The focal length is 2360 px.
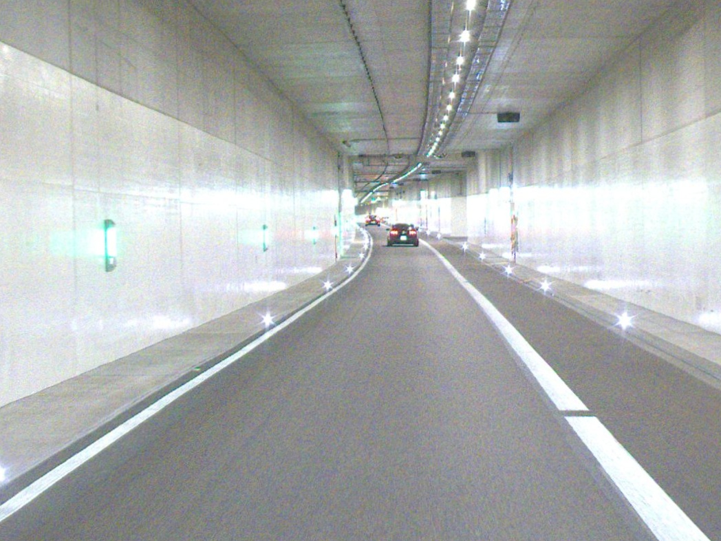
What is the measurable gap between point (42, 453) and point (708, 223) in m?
21.6

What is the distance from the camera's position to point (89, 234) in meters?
23.3

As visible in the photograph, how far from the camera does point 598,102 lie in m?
61.5

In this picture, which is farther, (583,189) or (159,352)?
(583,189)

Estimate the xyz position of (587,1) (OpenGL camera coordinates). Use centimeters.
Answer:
(352, 413, -3643)

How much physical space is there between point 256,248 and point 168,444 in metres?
26.5

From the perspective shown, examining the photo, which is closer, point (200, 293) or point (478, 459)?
point (478, 459)

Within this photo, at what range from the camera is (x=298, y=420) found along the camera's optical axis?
18.9 meters

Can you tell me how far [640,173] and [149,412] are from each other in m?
30.2

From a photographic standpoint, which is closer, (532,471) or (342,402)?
(532,471)

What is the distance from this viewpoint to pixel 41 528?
39.4ft

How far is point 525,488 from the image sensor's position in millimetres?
14037

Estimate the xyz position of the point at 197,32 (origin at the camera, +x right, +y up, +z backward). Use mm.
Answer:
(-2309, 3360, -33539)

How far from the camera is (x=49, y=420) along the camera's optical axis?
18.1 meters

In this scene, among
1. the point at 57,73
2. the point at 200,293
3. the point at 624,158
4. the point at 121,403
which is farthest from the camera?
the point at 624,158

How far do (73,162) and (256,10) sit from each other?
15.1 m

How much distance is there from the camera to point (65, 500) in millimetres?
13270

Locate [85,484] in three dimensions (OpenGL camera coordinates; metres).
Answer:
(-1.63, -1.26, -14.05)

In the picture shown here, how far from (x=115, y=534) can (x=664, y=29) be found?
1231 inches

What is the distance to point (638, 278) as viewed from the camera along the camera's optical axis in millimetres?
49304

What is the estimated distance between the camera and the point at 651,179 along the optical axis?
45.7m

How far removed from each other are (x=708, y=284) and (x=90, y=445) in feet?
68.8

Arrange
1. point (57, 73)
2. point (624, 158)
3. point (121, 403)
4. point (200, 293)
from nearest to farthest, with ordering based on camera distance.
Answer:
point (121, 403) → point (57, 73) → point (200, 293) → point (624, 158)
